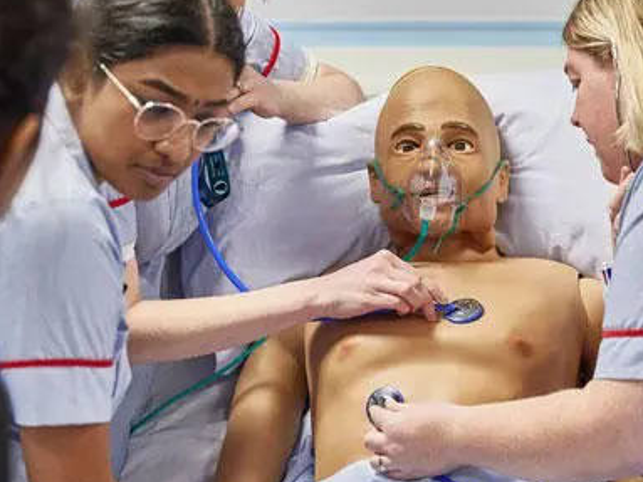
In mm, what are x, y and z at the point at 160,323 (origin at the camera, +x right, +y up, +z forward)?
(-265, -135, 2578)

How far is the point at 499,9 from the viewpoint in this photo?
388 cm

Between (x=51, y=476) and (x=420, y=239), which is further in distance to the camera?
(x=420, y=239)

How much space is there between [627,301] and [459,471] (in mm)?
557

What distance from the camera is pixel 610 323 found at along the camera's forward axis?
2152 millimetres

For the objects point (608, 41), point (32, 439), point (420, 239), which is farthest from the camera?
point (420, 239)

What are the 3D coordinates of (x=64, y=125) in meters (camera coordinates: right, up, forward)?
(-0.34, 0.15, 2.08)

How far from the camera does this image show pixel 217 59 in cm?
208

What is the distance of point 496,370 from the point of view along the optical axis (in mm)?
2728

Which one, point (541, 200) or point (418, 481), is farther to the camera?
point (541, 200)

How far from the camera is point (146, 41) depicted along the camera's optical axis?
203cm

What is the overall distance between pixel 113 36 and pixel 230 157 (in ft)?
3.40

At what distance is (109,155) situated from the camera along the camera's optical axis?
6.70ft

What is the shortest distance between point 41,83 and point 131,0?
797mm

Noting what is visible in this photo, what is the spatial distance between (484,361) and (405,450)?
34 centimetres

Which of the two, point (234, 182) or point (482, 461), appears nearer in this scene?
point (482, 461)

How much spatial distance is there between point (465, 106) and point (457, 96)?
0.09ft

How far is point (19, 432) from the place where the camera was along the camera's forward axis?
2.05 meters

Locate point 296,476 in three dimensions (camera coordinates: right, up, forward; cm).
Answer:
(-4, -42, 279)

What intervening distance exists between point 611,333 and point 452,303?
0.70 metres

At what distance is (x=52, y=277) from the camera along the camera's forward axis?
190 centimetres

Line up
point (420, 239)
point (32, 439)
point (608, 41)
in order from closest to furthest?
point (32, 439)
point (608, 41)
point (420, 239)

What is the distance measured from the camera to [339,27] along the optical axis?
154 inches
